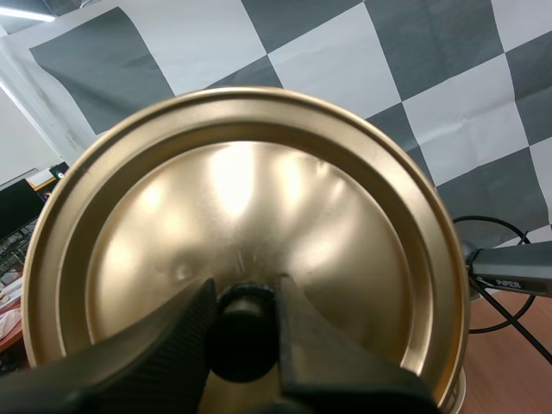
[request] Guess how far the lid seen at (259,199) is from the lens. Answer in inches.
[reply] Its depth is about 5.9 inches.
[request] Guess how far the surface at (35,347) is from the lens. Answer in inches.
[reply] Its depth is about 5.5 inches.
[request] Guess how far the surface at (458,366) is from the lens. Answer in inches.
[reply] Its depth is about 5.6 inches.
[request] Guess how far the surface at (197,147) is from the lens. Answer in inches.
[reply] Its depth is about 6.0 inches.
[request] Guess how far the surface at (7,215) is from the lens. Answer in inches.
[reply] Its depth is about 128.1 inches.
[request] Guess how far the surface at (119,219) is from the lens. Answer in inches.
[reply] Its depth is about 5.9 inches.
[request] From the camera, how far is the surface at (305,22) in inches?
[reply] 19.6 inches or so.
